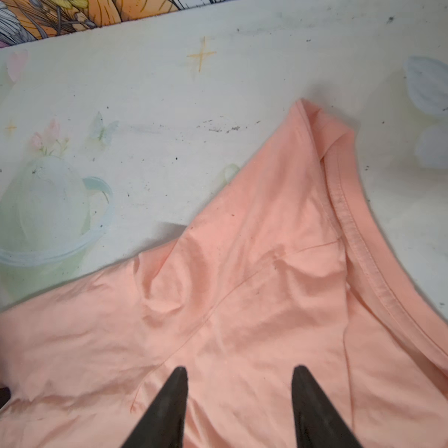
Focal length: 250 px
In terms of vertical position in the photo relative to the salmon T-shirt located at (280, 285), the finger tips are further down.
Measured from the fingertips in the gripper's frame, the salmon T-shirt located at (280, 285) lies 0.037m right, 0.046m down and 0.114m forward.
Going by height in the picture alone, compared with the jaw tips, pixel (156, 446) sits lower.
